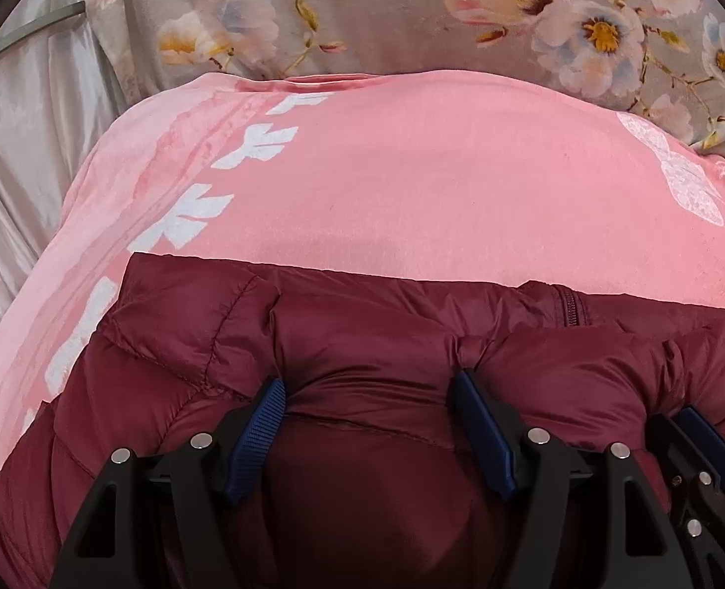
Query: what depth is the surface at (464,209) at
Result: 8.4 in
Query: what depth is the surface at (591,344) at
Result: 3.7 in
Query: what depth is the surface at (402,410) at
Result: 3.9 in
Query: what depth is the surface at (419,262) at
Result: 7.2 in
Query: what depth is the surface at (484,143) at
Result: 10.6 in
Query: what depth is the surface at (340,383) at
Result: 4.2 in
